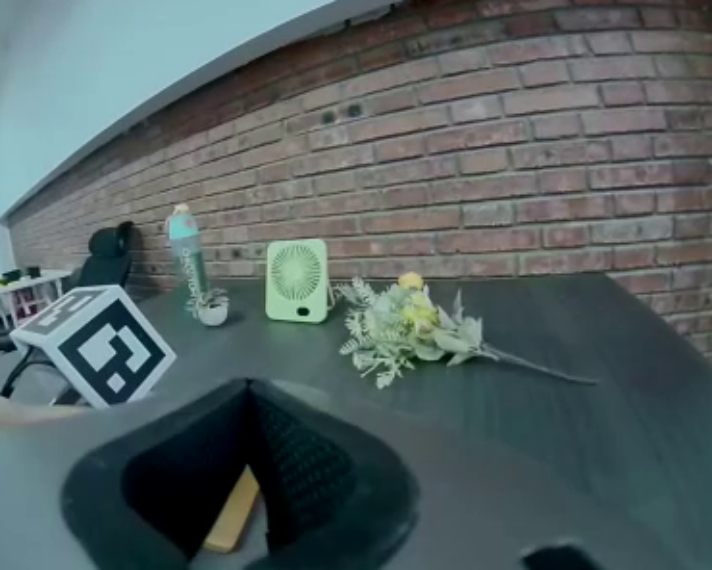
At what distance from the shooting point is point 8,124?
1081 mm

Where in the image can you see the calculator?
(233,511)

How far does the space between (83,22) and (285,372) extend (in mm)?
1731

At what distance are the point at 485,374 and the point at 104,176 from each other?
1.662 metres

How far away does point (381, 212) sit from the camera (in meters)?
0.742

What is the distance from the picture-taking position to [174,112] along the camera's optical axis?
31.65 inches

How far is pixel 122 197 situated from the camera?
3.334ft

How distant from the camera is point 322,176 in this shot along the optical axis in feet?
2.467

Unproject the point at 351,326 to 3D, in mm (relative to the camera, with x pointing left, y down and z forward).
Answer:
(6, 61, 443)

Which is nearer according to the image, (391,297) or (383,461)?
(383,461)

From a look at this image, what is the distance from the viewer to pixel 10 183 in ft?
4.250

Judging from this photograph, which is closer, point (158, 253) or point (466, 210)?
point (466, 210)

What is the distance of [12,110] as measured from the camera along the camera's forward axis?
100.6cm

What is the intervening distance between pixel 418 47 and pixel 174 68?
0.708 m

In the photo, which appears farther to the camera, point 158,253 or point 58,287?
point 58,287

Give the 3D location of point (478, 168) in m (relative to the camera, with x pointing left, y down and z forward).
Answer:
(-0.290, -0.253, 0.651)

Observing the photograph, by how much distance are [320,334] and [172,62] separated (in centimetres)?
90.1

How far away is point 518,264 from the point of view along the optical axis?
0.693m
